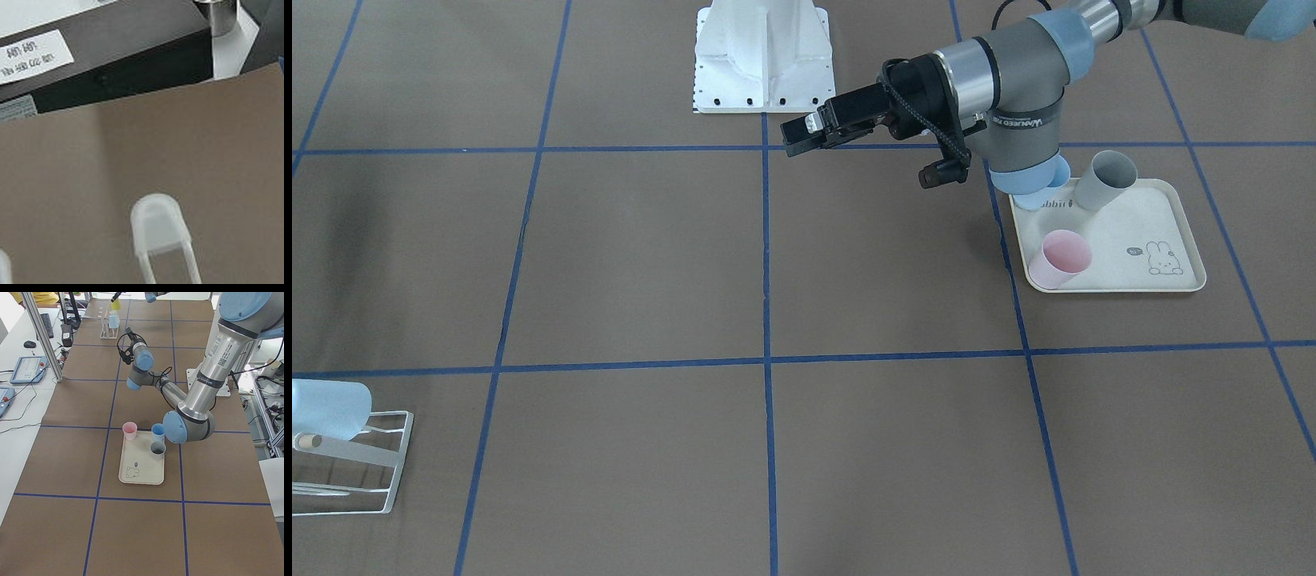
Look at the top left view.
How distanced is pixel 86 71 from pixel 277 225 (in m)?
0.24

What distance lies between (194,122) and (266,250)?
0.384ft

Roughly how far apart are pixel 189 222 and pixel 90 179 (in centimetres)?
7.8

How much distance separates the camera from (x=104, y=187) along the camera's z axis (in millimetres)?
453

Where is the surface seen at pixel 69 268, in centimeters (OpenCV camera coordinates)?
(-4.4, 7.8, 42.0)

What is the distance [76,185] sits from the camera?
45.8 cm

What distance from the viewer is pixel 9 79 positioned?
1.907 ft

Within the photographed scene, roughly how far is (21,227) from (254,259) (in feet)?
0.51

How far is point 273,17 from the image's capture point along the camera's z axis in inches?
24.76

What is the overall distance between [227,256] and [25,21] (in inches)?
16.88

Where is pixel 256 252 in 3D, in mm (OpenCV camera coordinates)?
(73, 71, 407)

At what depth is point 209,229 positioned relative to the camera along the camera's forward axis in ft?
1.39

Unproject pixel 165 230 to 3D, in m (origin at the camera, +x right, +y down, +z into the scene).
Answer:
(0.009, 0.033, 0.247)

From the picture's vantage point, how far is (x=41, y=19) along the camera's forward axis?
735 mm

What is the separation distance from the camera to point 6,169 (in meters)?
0.47

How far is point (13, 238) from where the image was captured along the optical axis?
43.8 centimetres

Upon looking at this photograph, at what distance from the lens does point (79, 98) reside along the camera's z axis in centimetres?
59.7
